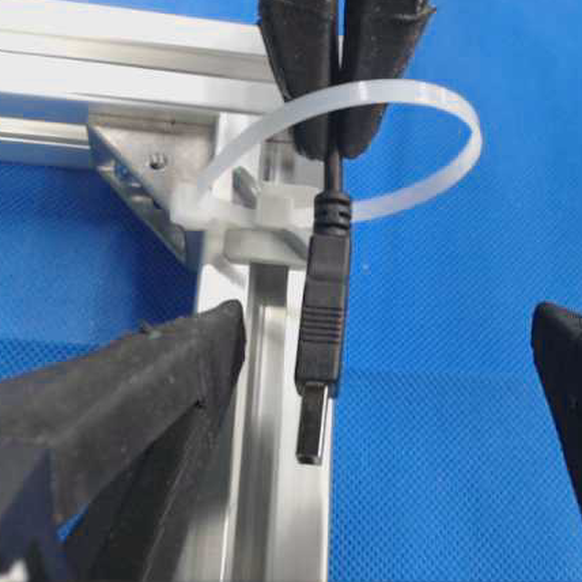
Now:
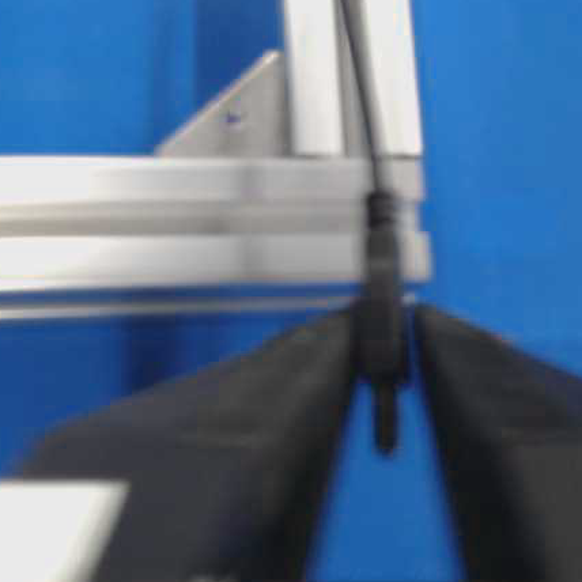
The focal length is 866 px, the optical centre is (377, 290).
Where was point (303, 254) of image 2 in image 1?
out of view
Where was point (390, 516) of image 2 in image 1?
out of view
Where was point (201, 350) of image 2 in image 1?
out of view
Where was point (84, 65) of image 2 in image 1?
out of view
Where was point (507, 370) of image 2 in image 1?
on the gripper
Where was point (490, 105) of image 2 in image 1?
out of view
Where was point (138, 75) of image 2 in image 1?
out of view
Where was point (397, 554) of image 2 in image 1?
out of view
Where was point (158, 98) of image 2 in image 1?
out of view
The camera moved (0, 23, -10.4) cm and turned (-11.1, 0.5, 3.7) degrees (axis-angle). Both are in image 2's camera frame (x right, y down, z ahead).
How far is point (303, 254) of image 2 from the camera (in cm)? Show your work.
Match in image 1: out of view, so can't triangulate
Depth ≈ 17.7 cm
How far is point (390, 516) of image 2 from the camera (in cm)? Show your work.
Match in image 1: out of view, so can't triangulate
Depth ≈ 19.0 cm
